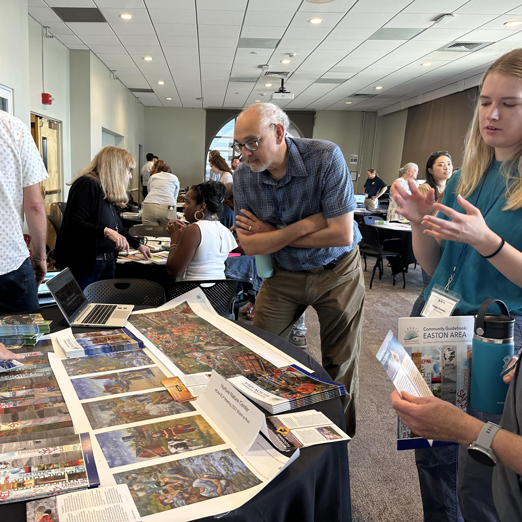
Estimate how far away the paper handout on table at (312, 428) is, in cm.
101.5
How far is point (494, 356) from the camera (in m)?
0.99
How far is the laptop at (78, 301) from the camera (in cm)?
166.6
